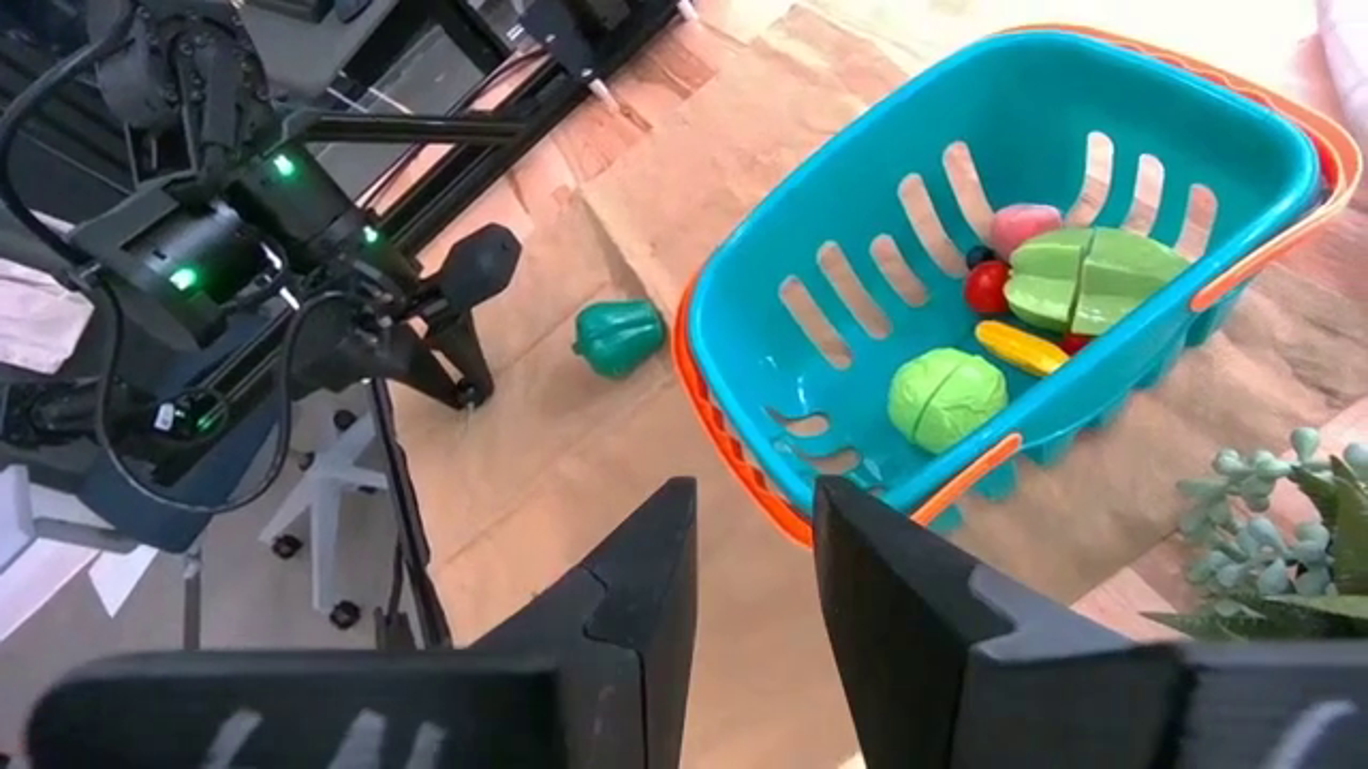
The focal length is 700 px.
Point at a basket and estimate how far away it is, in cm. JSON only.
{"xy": [971, 146], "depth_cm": 34.7}
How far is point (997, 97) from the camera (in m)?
0.329
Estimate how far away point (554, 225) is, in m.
0.590
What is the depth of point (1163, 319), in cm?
22.0
